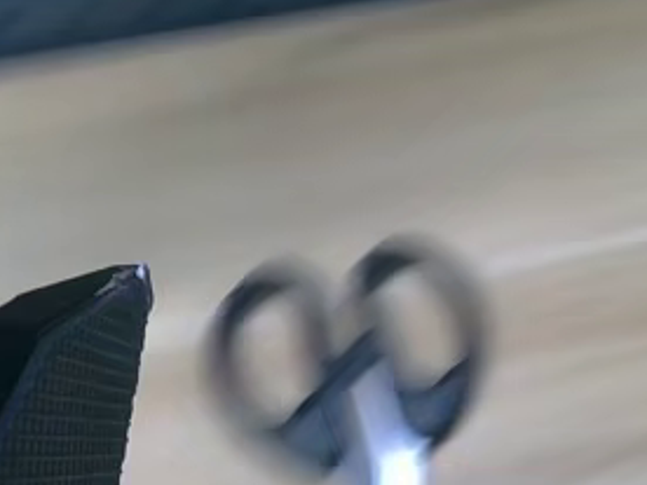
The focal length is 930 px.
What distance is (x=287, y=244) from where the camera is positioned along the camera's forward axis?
0.806 ft

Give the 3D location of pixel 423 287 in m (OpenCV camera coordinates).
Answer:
(0.026, 0.011, 0.235)

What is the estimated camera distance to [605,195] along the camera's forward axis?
24.4 cm

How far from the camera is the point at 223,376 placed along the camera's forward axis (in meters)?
0.229

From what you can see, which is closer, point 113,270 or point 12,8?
point 113,270

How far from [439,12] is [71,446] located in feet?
0.736

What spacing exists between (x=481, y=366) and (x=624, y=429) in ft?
0.120

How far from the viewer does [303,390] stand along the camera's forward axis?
0.739ft

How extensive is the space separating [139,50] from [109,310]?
0.205 meters

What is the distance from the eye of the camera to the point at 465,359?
225 mm

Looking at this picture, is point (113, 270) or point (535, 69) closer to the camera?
point (113, 270)

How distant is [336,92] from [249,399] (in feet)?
0.312

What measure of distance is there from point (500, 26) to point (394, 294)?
96 mm

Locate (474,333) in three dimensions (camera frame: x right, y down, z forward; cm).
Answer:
(3.8, 2.3, 22.8)

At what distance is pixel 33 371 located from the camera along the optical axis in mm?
76

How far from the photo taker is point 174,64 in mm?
279

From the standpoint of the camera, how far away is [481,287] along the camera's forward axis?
23.4cm

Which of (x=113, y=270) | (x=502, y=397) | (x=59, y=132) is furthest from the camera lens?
(x=59, y=132)

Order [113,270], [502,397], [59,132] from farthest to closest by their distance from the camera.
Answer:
[59,132] → [502,397] → [113,270]

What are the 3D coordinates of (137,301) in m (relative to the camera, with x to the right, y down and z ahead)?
(-0.020, 0.006, 0.100)

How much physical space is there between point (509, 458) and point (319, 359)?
0.169 ft

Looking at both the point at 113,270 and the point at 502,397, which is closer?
the point at 113,270

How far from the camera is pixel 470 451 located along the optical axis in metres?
0.214
